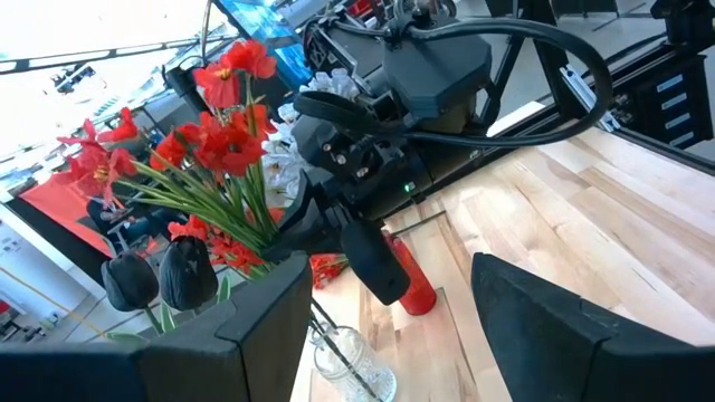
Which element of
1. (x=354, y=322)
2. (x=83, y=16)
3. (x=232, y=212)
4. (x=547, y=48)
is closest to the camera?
(x=232, y=212)

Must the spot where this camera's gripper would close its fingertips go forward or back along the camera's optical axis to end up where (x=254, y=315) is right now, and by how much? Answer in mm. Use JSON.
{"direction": "back", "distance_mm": 42}

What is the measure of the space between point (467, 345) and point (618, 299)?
6.72 inches

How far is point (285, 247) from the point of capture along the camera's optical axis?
0.31 metres

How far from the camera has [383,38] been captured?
24.0 cm

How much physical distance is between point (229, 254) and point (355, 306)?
1.021ft

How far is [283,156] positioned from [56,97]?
578.8cm

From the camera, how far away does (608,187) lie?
52.0cm

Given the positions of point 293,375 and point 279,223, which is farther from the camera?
point 279,223

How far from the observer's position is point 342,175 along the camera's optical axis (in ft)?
0.88

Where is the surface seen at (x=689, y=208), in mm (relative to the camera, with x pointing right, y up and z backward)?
(388, -5, -422)

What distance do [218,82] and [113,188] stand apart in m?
0.10

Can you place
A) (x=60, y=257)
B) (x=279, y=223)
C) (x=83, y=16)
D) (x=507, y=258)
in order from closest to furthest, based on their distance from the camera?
(x=279, y=223), (x=507, y=258), (x=83, y=16), (x=60, y=257)

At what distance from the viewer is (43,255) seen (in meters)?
5.04

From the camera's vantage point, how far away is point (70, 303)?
5.21m

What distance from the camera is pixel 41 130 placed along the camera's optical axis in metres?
4.58

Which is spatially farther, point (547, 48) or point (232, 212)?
point (547, 48)

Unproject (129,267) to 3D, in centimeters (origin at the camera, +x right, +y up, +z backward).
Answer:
(-17.6, -4.8, -27.3)

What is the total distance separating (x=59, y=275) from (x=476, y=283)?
6761 mm

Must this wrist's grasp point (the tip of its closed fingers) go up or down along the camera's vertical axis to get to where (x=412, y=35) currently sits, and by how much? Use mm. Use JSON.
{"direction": "up", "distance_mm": 129}

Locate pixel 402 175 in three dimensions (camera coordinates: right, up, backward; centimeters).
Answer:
(3.3, 2.3, -28.7)

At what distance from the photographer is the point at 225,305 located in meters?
0.07

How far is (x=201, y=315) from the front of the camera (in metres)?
0.07

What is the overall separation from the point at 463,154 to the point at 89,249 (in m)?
6.21

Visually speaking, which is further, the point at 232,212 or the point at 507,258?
the point at 507,258

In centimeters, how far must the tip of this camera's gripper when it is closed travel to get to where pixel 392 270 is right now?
13.7

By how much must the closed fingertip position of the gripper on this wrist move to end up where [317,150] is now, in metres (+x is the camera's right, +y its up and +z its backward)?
(-0.040, 0.056, -0.140)
